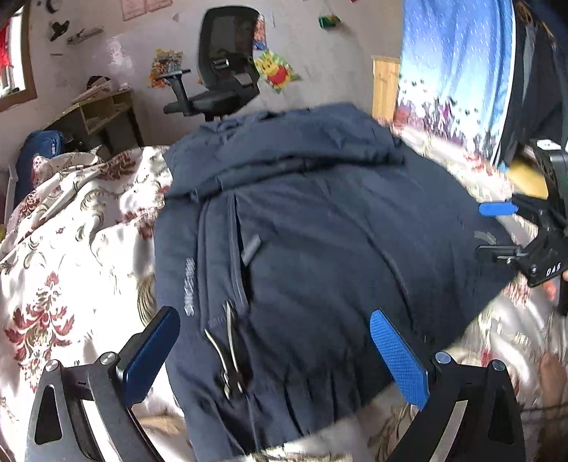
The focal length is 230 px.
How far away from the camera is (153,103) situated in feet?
4.924

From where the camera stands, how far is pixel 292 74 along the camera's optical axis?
1811mm

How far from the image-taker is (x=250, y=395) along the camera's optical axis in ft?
0.375

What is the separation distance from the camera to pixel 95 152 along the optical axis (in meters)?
0.573

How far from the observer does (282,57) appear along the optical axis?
1669mm

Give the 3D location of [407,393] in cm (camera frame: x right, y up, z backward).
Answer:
(4.6, -5.8, -6.1)

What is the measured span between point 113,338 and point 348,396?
22.7 cm

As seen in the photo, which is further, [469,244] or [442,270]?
[469,244]

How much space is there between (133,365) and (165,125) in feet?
6.904

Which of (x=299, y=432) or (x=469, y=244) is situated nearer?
(x=299, y=432)

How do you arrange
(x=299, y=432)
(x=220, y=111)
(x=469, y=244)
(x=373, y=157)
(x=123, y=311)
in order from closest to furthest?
(x=299, y=432) → (x=123, y=311) → (x=469, y=244) → (x=373, y=157) → (x=220, y=111)

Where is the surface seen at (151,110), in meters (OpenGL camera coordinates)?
(-1.094, 1.029, -1.528)

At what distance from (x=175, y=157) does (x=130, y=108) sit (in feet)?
5.423

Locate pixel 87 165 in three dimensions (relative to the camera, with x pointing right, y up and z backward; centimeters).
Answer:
(-60.4, 21.5, -50.5)

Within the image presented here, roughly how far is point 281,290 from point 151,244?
21.7 cm

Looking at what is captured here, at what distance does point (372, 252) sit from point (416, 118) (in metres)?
1.217

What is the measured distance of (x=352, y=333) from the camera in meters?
0.146

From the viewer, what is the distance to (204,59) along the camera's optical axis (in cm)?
83.2

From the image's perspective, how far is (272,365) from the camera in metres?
0.126

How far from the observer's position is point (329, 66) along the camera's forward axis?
1.852 metres

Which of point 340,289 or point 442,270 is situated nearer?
point 340,289

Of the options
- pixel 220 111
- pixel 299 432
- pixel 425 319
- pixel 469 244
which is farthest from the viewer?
pixel 220 111

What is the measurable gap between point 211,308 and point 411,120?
1.345 metres
